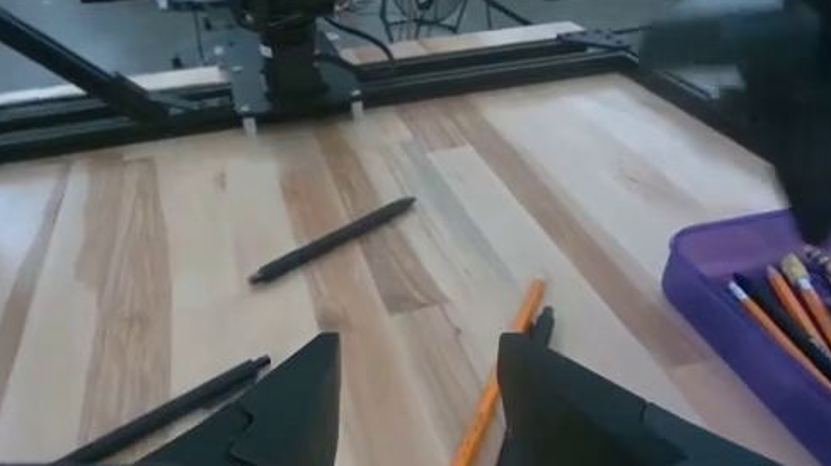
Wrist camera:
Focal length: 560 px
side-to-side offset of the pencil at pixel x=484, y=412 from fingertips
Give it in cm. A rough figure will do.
Just about 5 centimetres right.
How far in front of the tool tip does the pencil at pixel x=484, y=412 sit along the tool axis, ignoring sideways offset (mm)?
139 millimetres ahead.
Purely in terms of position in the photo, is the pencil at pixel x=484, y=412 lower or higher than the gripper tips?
The pencil at pixel x=484, y=412 is lower in the photo.
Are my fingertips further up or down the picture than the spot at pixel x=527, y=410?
In the picture, the fingertips appear further up.
